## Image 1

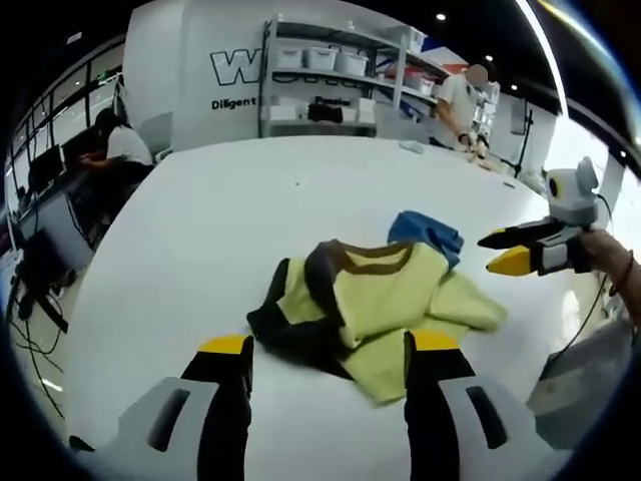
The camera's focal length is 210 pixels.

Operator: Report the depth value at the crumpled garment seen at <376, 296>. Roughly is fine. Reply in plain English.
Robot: 225 millimetres, roughly.
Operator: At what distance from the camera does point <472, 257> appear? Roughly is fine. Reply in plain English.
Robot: 328 millimetres or so.
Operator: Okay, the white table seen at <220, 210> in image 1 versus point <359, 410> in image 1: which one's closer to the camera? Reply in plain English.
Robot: Point <359, 410> in image 1, it seems.
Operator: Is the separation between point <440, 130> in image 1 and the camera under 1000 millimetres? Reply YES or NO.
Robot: NO
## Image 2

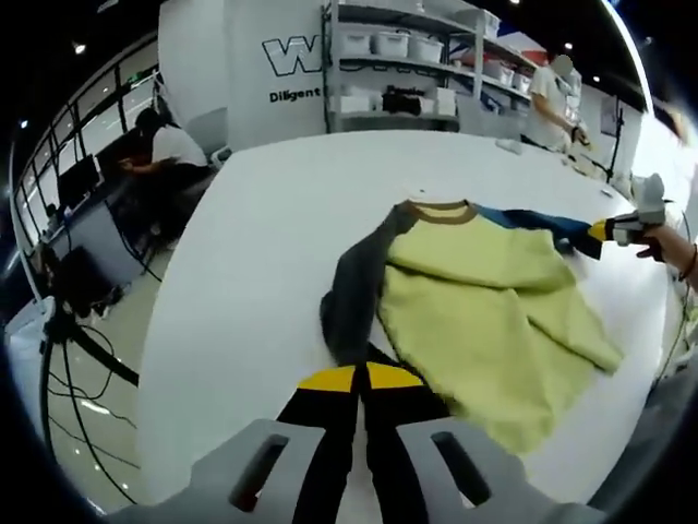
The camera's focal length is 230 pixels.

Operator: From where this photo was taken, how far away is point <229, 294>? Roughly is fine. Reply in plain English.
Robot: Estimated at 257 millimetres.
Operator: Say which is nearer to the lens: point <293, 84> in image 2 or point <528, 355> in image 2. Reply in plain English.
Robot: That would be point <528, 355> in image 2.
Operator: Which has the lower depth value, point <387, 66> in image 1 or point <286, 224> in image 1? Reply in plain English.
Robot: Point <286, 224> in image 1, by the look of it.
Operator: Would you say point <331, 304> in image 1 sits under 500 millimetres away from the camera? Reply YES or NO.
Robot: YES
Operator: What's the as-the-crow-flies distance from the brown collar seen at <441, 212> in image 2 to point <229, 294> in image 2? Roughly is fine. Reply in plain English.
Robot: Somewhere around 341 millimetres.
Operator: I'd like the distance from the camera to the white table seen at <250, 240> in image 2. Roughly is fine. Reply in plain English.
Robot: I'd estimate 333 millimetres.
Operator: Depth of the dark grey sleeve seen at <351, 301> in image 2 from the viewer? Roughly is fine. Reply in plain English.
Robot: About 221 millimetres.
